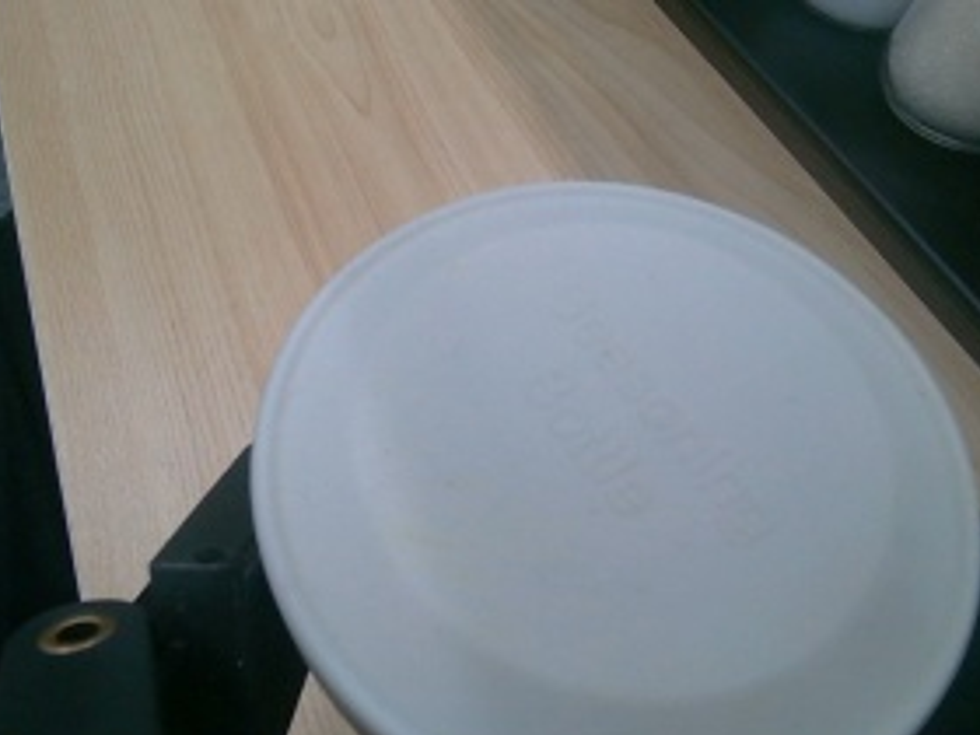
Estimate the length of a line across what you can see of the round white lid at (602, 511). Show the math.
Actual span ≈ 6.7 cm
Endpoints: (253, 511), (978, 511)
Apparent span = 978 - 253 = 725 px
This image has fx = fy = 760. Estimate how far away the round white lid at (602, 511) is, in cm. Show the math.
Distance = focal length · actual span / apparent span = 760 · 6.7 / 725 = 7.0 cm
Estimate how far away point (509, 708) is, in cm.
6.1
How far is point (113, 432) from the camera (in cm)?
22.0
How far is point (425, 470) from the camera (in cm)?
7.2
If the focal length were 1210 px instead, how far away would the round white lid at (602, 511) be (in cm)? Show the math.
Distance = focal length · actual span / apparent span = 1210 · 6.7 / 725 = 11.2 cm
